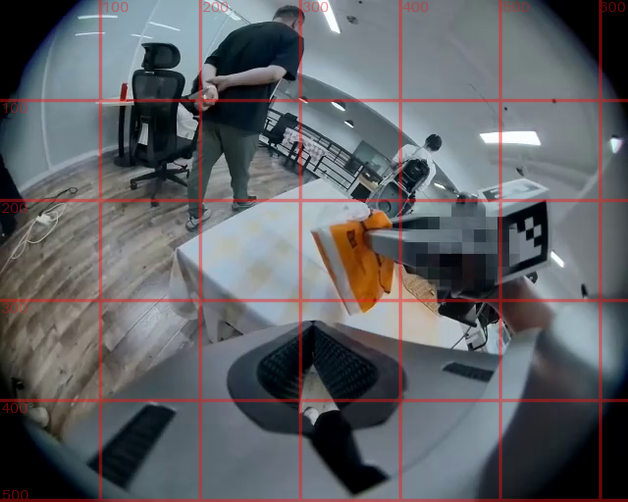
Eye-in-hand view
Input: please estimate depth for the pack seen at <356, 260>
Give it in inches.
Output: 7.3 inches
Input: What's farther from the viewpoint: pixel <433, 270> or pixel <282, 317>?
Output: pixel <282, 317>
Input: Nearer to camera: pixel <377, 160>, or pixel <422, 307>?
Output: pixel <422, 307>
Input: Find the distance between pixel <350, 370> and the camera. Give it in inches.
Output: 2.6 inches
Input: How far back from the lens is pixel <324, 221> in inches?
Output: 6.5 inches
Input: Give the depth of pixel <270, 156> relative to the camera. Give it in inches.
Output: 113.2 inches
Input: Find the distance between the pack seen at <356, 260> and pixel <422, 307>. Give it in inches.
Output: 20.2 inches
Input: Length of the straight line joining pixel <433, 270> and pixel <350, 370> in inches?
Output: 5.1 inches
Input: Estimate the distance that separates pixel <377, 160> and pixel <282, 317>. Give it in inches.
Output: 184.6 inches
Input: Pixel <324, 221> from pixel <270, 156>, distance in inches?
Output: 139.4 inches
